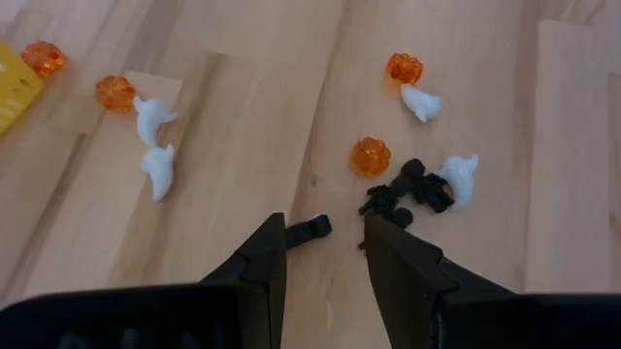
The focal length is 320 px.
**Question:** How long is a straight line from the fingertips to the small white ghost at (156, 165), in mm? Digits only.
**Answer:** 128

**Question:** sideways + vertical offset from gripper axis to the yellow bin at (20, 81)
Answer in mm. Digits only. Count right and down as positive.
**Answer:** (-191, -45)

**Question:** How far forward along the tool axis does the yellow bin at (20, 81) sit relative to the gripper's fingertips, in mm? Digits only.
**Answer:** 105

